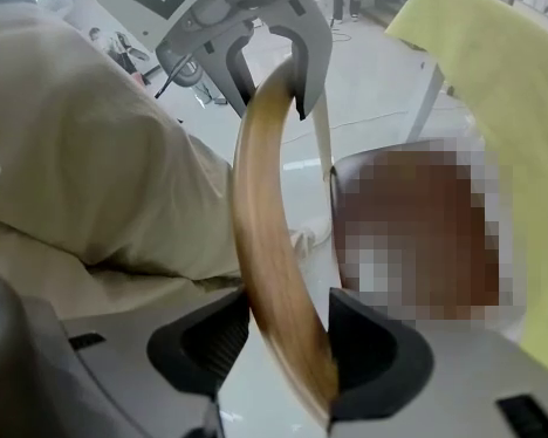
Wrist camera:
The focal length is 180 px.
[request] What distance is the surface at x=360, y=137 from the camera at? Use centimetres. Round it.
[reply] Around 86cm.
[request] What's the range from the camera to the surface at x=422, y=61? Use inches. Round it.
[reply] The depth is 36in.
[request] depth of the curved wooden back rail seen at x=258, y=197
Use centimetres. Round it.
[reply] The curved wooden back rail seen at x=258, y=197 sits about 10cm away.
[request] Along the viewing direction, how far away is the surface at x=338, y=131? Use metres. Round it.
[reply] About 0.91m.
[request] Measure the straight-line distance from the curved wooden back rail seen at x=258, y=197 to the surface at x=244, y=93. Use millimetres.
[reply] Looks like 120mm.
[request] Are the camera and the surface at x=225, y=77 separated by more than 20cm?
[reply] No.
